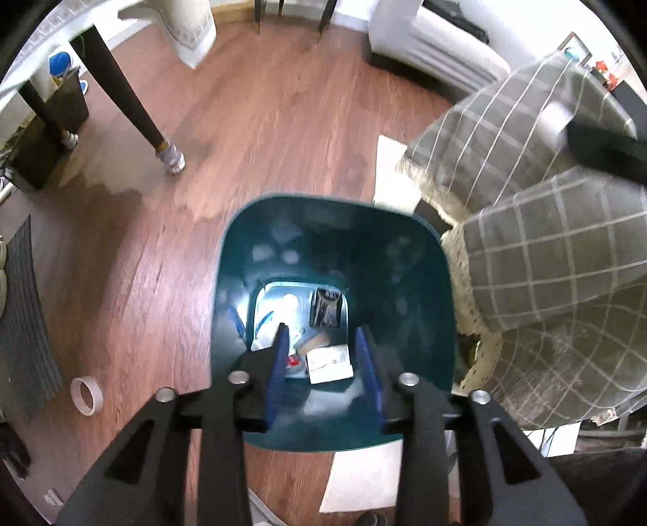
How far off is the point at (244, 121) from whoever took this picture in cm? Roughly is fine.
About 57cm.

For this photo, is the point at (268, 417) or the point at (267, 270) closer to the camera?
The point at (268, 417).

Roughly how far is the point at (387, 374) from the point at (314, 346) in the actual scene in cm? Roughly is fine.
About 37cm.

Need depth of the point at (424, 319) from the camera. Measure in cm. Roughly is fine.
About 27cm.

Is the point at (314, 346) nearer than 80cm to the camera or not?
Yes.

